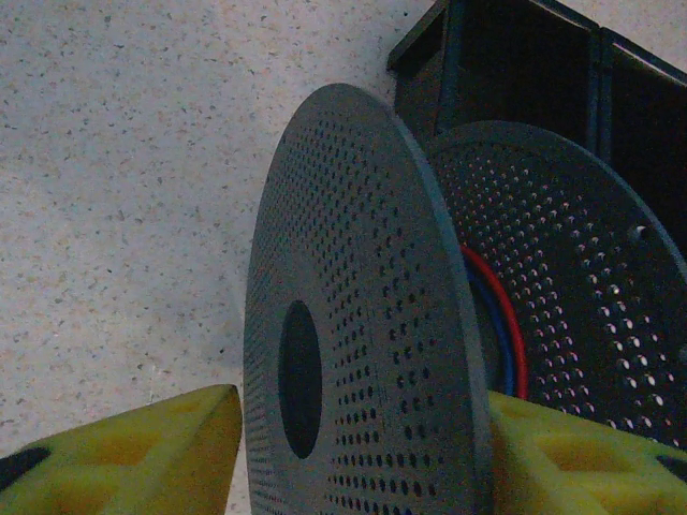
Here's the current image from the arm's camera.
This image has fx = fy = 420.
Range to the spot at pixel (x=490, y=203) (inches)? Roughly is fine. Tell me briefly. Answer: The camera is 6 inches from the spot at pixel (x=490, y=203).
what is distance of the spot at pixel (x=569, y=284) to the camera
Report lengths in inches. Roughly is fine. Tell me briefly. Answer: Roughly 5 inches from the viewpoint.
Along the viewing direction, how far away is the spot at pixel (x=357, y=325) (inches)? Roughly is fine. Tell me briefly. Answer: 4 inches.
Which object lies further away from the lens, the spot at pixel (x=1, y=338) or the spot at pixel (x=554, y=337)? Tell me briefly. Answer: The spot at pixel (x=1, y=338), by depth.
